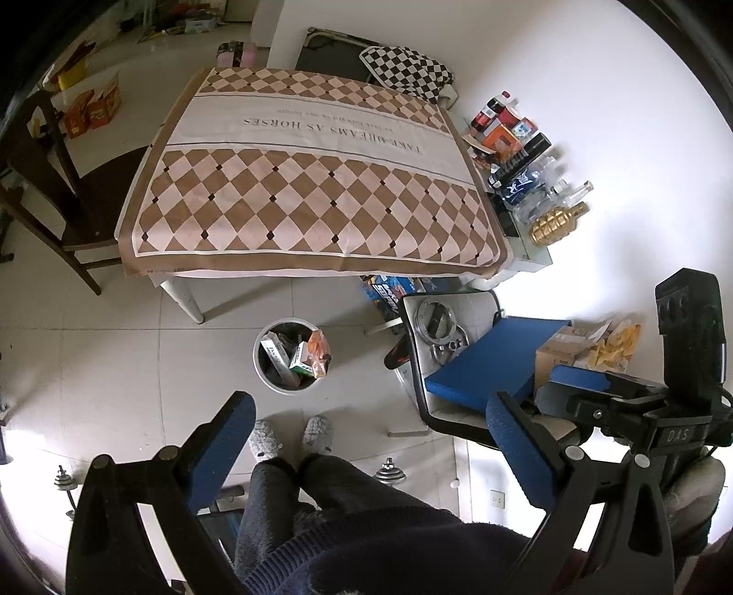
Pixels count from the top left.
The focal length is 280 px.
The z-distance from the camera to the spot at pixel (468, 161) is 76.4 cm.
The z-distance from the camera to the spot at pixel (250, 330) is 104.7 cm.
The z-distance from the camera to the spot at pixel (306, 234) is 46.6 cm.
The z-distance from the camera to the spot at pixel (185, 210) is 38.8 cm.
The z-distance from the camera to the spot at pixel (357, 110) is 64.5 cm.
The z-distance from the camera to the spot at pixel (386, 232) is 53.2 cm.
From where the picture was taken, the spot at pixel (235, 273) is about 49.4 cm away.
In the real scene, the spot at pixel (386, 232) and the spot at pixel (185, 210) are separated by 38.5 cm, point to point.
